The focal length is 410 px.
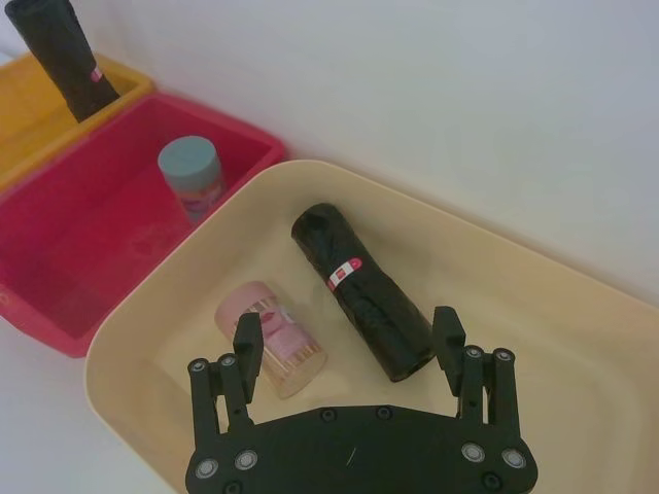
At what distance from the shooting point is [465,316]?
323 mm

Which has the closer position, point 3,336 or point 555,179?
point 555,179

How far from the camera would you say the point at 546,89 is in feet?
0.72

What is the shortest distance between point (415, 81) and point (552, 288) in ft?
0.58

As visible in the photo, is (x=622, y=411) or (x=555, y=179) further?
(x=622, y=411)

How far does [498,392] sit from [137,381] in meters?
0.26

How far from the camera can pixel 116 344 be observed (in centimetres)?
27.3

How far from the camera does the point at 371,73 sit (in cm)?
28.0

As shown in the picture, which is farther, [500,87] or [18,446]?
[18,446]

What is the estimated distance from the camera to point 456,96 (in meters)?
0.25

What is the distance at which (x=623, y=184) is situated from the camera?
9.07 inches

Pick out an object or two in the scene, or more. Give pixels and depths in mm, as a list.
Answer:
- pink-capped canister [271, 340]: 295 mm
- cream tub [577, 340]: 302 mm
- garbage bag [363, 288]: 313 mm

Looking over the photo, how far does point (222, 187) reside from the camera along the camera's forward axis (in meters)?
0.37

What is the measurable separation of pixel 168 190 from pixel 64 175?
0.309ft

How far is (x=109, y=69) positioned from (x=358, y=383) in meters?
0.43

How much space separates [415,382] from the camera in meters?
0.30

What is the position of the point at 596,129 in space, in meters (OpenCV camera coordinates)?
(0.144, -0.064, 0.218)

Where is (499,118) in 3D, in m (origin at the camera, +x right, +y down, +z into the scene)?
(0.103, -0.078, 0.247)
